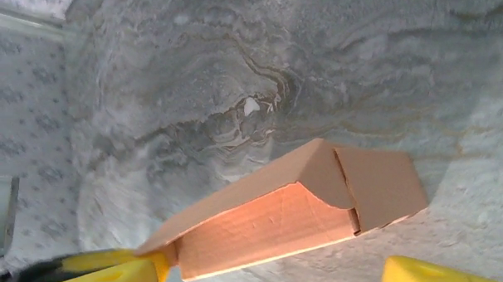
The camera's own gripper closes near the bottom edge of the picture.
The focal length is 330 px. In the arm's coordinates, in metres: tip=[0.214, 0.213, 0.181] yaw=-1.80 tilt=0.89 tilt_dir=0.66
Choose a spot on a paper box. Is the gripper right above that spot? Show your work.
Paper box: at (274, 222)
Spot straight below the gripper: (443, 216)
Gap right in the image ~ -0.053 m
Gap up in the image ~ 0.004 m
Image right, in the arm's axes = (cos(yaw), sin(yaw)) = (cos(-1.80), sin(-1.80)) = (-0.227, -0.974)
Image up, in the arm's axes = (-sin(yaw), cos(yaw)) = (0.974, -0.227)
Move = gap right * image right + gap up * image up = -0.053 * (-0.227, -0.974) + 0.004 * (0.974, -0.227) = (0.016, 0.051) m
Goal = tip + move = (0.214, 0.213) + (0.016, 0.051) = (0.230, 0.264) m
Distance to move = sqrt(0.016**2 + 0.051**2) = 0.053 m
Lined up (within 0.02 m)? 0.053 >= 0.02, so no
